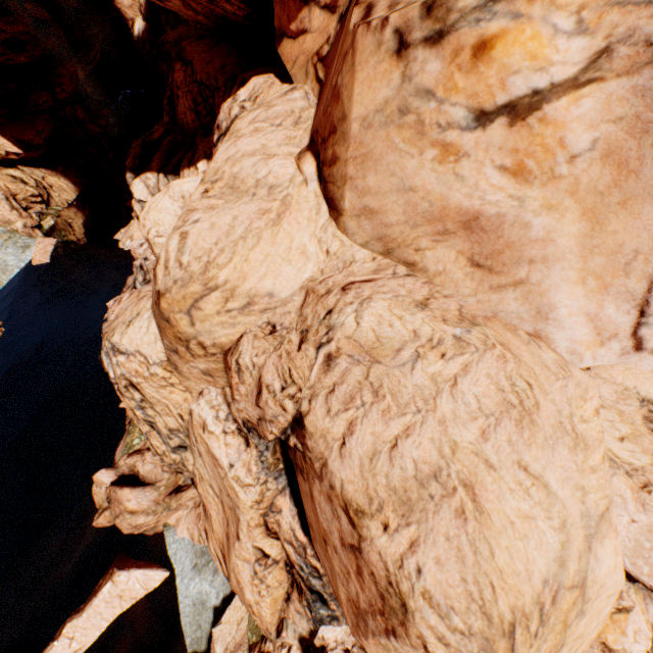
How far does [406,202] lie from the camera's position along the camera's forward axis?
17.2ft

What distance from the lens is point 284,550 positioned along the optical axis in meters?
7.89

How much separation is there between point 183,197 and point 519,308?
28.6ft

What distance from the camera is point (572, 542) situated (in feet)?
10.4

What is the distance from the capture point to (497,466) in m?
3.41

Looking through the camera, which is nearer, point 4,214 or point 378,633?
point 378,633

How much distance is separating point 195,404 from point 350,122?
6.69m

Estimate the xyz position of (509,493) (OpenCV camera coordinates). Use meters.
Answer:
(1.86, 1.70, 3.32)

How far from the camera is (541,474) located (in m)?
3.39

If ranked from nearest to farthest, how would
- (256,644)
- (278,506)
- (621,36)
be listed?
1. (621,36)
2. (278,506)
3. (256,644)

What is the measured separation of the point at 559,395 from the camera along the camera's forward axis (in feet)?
12.1

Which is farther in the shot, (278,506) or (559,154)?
(278,506)

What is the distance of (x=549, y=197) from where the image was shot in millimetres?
4324

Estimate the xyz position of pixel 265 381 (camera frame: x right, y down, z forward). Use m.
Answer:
(-0.93, 0.84, 5.00)

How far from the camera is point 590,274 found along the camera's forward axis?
4.39 m

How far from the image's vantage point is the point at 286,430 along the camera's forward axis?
4.76m

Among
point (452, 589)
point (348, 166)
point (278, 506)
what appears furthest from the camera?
point (278, 506)

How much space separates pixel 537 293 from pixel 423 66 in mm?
3559

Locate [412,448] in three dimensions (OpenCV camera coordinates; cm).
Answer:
(97, 138, 369)

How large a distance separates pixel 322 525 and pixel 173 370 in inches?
197

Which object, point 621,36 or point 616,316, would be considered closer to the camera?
point 621,36

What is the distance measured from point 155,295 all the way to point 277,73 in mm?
8236

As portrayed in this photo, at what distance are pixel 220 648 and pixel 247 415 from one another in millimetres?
7542
